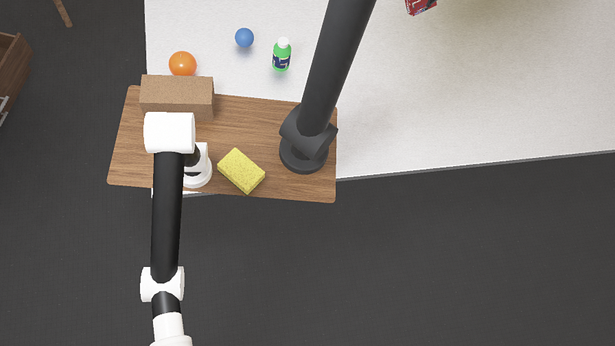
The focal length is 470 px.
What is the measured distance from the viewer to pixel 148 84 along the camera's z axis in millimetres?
1222

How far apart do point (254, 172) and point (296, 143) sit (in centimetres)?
14.1

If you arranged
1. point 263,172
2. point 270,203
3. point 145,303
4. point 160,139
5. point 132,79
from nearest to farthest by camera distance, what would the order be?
point 160,139
point 263,172
point 145,303
point 270,203
point 132,79

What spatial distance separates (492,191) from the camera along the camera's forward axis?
205.1 cm

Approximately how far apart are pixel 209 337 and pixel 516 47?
1.440 meters

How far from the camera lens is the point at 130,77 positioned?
80.86 inches

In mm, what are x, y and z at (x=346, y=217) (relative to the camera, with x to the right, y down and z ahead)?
(160, 183, 1920)

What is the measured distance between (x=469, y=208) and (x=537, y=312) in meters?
0.477

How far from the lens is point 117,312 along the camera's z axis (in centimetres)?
167.3

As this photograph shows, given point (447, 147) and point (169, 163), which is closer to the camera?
point (169, 163)

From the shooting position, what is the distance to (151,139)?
811mm

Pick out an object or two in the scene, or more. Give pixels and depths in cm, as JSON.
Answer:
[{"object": "ball", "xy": [244, 37], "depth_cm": 137.0}, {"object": "sponge", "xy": [241, 171], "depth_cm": 121.5}, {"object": "bottle", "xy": [281, 55], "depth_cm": 133.0}, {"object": "box", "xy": [178, 95], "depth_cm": 122.0}]

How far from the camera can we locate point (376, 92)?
55.60 inches

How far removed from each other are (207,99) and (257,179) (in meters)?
0.246

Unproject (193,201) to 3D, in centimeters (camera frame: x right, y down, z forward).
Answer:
(-44.9, 11.3, 186.8)

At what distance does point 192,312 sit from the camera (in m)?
1.704

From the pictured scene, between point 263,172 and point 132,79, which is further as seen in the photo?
point 132,79

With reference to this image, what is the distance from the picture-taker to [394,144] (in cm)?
134.8
